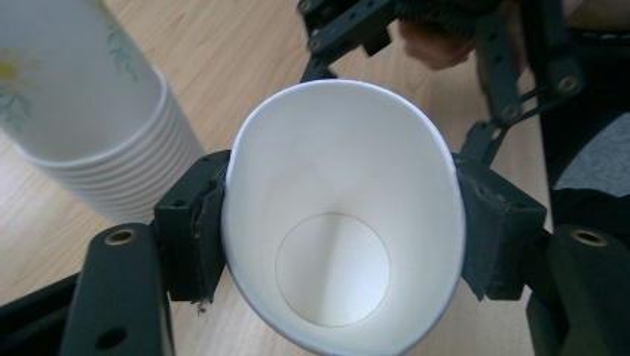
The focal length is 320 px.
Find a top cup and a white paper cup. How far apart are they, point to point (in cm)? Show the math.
Top cup: pixel (79, 82), depth ≈ 11.9 cm
White paper cup: pixel (343, 211), depth ≈ 13.1 cm
Offset across the image ≈ 11.1 cm
Depth offset = 13.1 - 11.9 = 1.2 cm
Distance = sqrt(offset across the image^2 + depth offset^2) = sqrt(11.1^2 + 1.2^2) = 11.2 cm
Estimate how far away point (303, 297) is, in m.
0.112
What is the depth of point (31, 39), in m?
0.104
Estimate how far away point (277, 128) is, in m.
0.099
